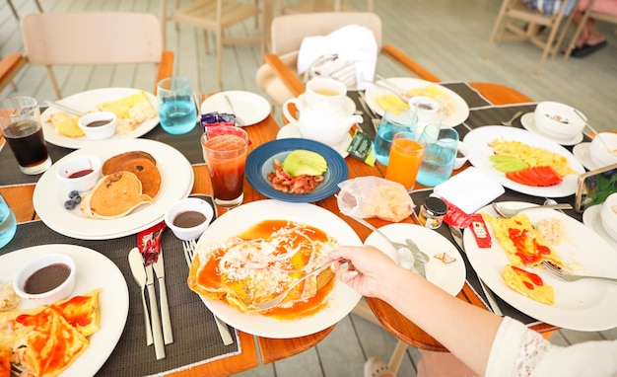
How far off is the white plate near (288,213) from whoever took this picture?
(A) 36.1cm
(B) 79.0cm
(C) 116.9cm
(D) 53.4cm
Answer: (B) 79.0cm
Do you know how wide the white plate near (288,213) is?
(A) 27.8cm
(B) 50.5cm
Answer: (A) 27.8cm
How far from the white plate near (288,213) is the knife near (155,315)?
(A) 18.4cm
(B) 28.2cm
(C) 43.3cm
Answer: (B) 28.2cm
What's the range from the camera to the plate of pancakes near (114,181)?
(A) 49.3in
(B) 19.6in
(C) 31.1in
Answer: (C) 31.1in
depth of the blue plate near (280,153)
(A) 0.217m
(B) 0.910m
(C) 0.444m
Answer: (B) 0.910m
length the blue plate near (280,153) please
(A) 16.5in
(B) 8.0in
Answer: (B) 8.0in
